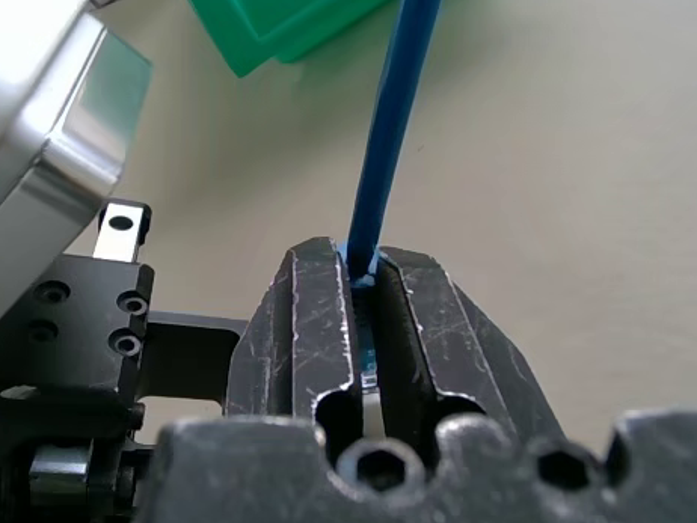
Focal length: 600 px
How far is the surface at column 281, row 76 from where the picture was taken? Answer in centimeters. 24.2 centimeters.
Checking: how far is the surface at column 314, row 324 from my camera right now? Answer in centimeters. 7.4 centimeters.
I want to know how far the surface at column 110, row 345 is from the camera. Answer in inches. 4.1 inches.
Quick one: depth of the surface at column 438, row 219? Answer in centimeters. 17.6 centimeters.
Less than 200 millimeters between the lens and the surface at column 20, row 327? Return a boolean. True
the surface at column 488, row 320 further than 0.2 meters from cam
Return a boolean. False
